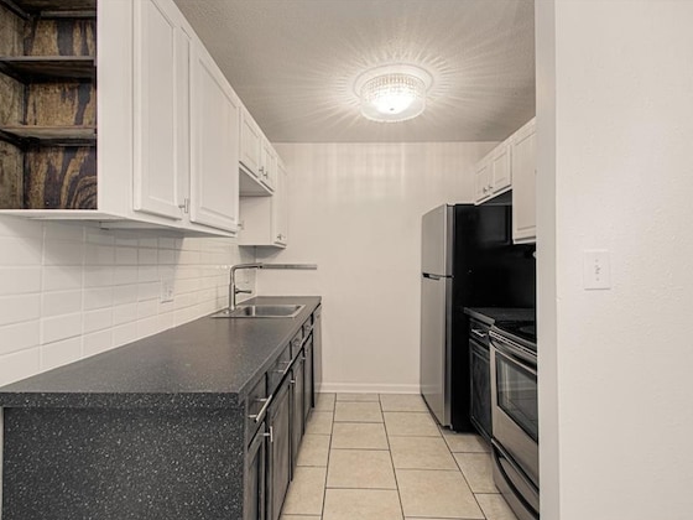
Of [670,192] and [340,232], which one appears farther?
[340,232]

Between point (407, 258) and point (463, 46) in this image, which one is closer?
point (463, 46)

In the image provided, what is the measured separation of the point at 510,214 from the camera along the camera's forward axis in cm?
297

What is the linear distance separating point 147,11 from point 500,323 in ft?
6.79

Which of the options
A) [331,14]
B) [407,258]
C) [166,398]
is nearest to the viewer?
[166,398]

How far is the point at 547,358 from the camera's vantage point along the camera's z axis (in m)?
1.43

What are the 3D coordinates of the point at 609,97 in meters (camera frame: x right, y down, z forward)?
(0.90, -0.56, 1.37)

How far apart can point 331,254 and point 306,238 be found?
11.3 inches

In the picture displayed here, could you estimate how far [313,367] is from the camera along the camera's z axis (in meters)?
3.21

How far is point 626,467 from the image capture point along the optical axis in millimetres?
1360

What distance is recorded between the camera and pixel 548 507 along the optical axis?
143 cm

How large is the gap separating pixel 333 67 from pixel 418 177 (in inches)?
67.2

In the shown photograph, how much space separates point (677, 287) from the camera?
135cm

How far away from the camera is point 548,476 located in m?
1.43

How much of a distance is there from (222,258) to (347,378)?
1.71 m

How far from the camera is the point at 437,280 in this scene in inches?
126

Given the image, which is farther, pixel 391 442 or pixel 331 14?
pixel 391 442

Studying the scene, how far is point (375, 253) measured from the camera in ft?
12.8

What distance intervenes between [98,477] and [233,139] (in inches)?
61.8

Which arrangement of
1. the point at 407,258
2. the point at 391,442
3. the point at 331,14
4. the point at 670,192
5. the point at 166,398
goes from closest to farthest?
the point at 166,398 → the point at 670,192 → the point at 331,14 → the point at 391,442 → the point at 407,258

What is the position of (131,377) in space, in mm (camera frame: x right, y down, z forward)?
(-641, 350, 1231)

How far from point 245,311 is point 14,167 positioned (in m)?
2.03

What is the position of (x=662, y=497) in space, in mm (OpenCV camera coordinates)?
(1077, 807, 1355)
